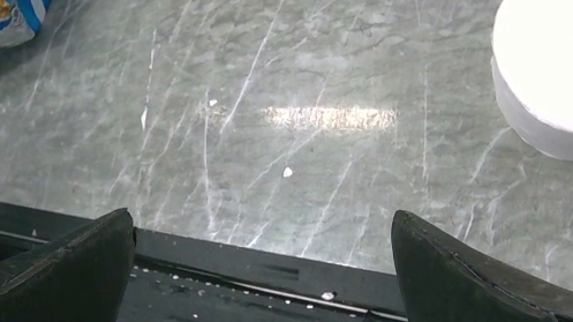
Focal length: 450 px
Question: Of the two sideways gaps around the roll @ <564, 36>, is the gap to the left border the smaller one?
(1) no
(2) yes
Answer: (1)

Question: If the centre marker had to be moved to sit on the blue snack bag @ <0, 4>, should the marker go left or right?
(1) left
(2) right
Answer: (1)

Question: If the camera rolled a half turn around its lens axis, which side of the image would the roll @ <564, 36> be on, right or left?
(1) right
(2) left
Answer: (2)

